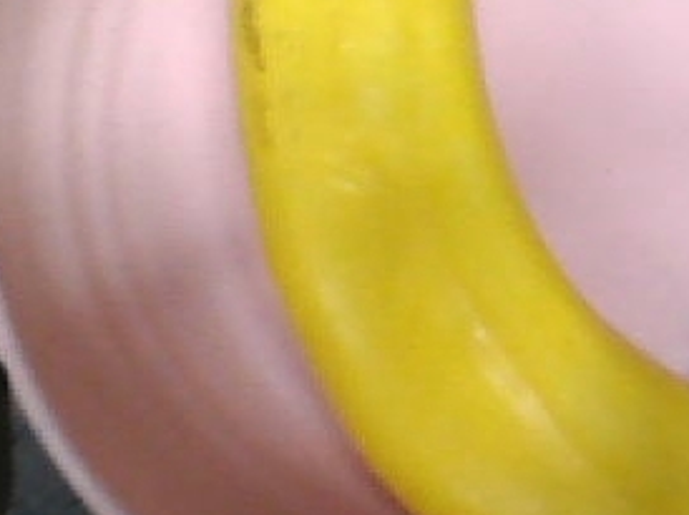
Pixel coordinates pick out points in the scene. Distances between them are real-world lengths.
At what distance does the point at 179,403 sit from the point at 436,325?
44 mm

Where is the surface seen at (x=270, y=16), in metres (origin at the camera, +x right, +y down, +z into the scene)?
(-0.011, -0.035, 0.180)

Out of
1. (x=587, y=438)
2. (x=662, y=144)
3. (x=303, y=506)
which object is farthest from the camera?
(x=662, y=144)

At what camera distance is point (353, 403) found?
6.95 inches

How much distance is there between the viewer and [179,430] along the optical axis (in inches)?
7.47

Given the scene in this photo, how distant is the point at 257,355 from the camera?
0.653 feet

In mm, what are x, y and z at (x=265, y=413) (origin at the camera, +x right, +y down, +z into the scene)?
(-12, 24, 196)

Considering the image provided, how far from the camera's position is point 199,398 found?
0.636 ft

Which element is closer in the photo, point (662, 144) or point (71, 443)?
point (71, 443)

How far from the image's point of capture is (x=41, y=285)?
0.186 meters

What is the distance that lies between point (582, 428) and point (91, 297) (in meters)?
0.075

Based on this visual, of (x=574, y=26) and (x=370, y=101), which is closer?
(x=370, y=101)

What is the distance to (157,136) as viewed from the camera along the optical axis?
0.676ft

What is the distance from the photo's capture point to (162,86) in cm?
20.9

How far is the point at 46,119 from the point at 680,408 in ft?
0.342

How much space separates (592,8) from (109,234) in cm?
9.4

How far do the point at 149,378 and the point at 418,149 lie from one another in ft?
0.177

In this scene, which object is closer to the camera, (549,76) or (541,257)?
(541,257)

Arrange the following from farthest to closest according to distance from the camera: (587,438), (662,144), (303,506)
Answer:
1. (662,144)
2. (303,506)
3. (587,438)

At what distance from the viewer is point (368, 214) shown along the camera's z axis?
0.174 meters

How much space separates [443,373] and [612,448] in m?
0.025

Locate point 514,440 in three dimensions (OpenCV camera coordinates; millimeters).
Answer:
(23, 25, 170)

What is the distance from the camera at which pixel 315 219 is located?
17.6 centimetres
